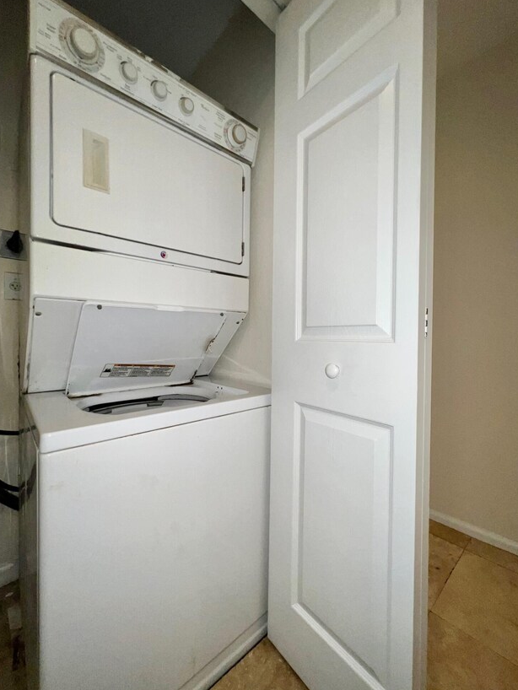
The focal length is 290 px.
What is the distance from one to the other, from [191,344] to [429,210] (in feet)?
3.70

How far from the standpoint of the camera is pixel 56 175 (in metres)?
0.91

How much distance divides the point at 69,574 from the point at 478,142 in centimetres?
286

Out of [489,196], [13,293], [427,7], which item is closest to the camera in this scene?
[427,7]

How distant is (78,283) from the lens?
0.99m

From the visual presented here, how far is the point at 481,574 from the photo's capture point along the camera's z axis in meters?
1.64

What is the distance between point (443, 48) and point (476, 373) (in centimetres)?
200

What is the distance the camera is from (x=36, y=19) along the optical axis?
33.2 inches

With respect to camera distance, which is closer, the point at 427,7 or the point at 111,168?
the point at 427,7

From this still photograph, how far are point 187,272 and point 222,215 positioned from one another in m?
0.33

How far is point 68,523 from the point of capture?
2.52 ft

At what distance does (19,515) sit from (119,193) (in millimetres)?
1551

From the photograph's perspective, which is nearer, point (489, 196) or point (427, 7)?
point (427, 7)

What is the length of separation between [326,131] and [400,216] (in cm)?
48

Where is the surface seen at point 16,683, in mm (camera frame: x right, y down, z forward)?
(-902, 1260, 1115)

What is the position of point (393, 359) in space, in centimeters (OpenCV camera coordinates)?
(38, 4, 84)

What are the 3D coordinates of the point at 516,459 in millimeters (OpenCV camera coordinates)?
(1535, 678, 1752)

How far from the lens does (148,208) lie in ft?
3.68

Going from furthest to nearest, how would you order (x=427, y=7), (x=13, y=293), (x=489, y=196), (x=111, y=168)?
(x=489, y=196) > (x=13, y=293) > (x=111, y=168) > (x=427, y=7)

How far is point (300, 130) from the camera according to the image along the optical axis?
1120 millimetres

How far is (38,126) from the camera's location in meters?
0.88

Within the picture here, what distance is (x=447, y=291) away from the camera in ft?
6.65
